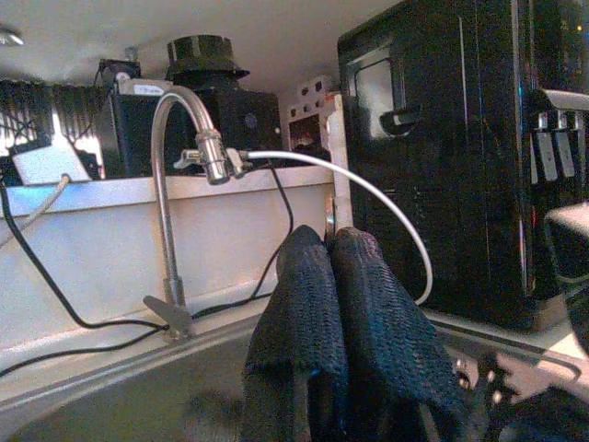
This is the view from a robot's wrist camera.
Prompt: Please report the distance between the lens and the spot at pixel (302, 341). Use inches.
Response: 2.3 in

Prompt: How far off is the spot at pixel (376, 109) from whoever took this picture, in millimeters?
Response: 578 mm

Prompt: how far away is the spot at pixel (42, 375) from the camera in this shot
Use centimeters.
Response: 47.2 cm

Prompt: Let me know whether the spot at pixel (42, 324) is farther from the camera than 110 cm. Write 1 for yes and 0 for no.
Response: 0

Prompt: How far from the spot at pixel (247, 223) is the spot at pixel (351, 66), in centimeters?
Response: 32.4 cm

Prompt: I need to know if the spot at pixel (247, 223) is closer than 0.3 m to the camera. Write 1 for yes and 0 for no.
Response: 0

